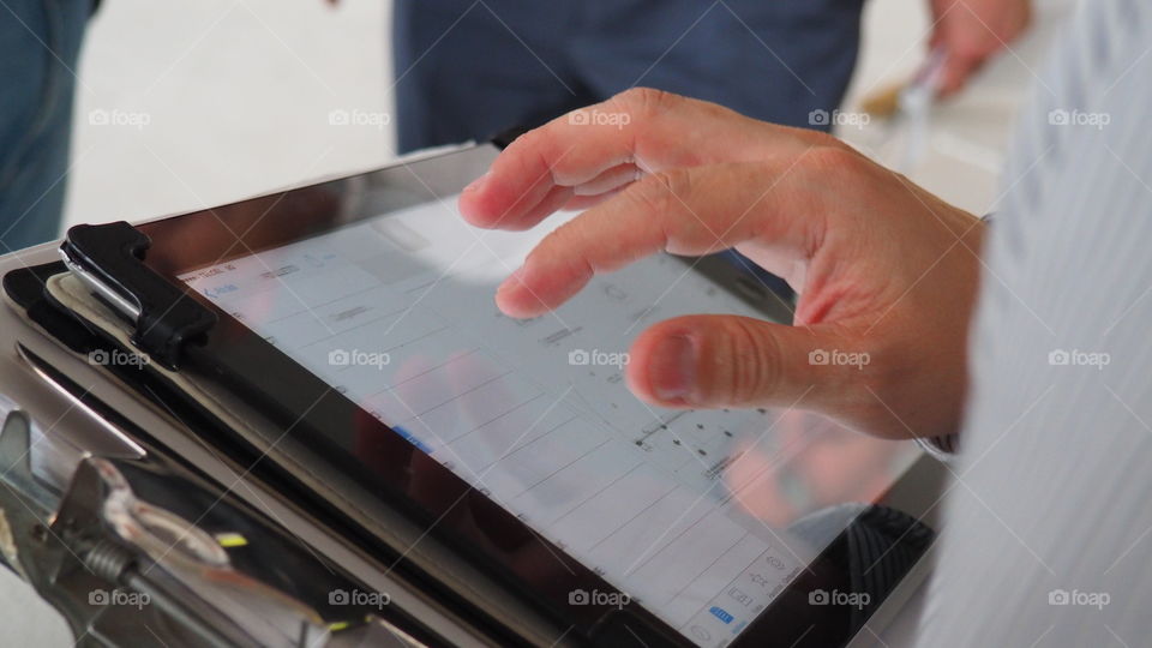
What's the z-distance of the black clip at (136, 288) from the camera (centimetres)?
40
